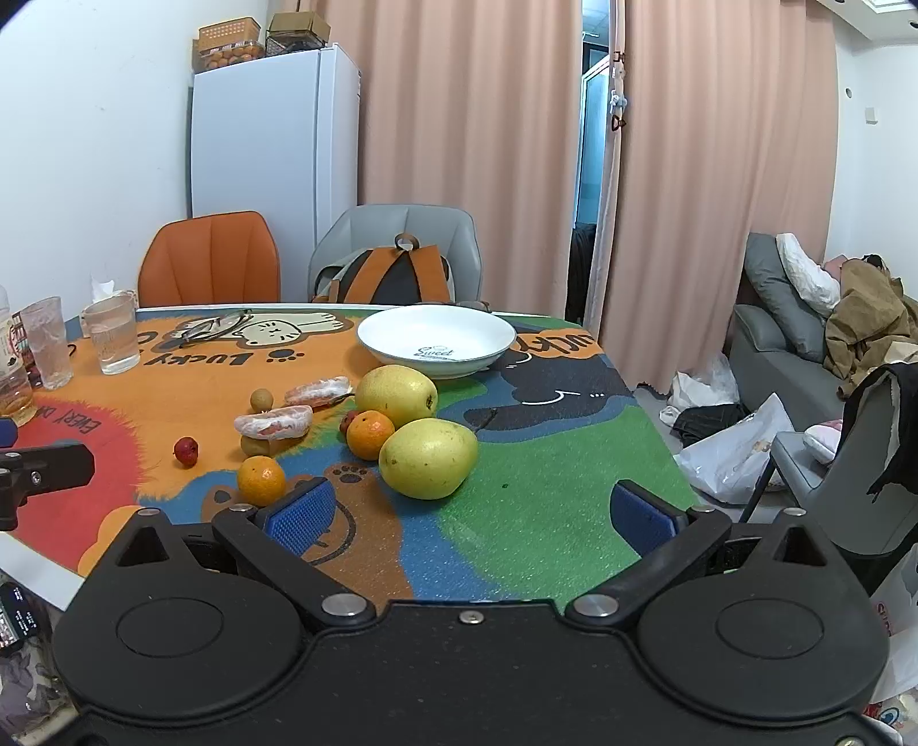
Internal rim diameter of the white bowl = 18.6 cm
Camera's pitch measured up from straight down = 64 degrees
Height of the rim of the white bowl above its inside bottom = 3.3 cm
